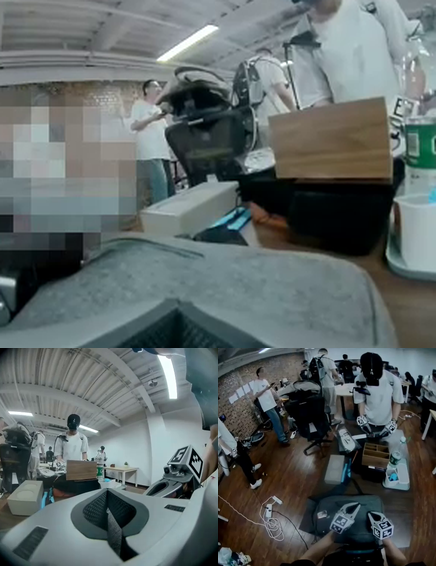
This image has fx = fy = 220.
Which is nearest the camera out of the spot at pixel (188, 11) and the spot at pixel (198, 99)?
A: the spot at pixel (188, 11)
B: the spot at pixel (198, 99)
B
So how far away from us is the spot at pixel (382, 175) in this picture?
A: 0.30 m
B: 0.48 m
A
Is the distance from the camera to the spot at pixel (120, 59) smaller than the distance from the camera to the spot at pixel (232, 131)?
A: No
B: Yes
A
distance from the spot at pixel (188, 11) to the spot at pixel (198, 99)?
A: 2.67 m
B: 1.77 m
A
Of the two, the spot at pixel (218, 13) and the spot at pixel (93, 30), which one is farther back?
A: the spot at pixel (218, 13)
B: the spot at pixel (93, 30)
A
Can you estimate how far the spot at pixel (382, 175) is from the spot at pixel (93, 30)?
A: 6.63 m
B: 11.51 m
C: 19.99 m
D: 3.81 m
D
Estimate the true distance between the spot at pixel (120, 59) and the spot at pixel (232, 131).
A: 2.95 m
B: 2.11 m
A
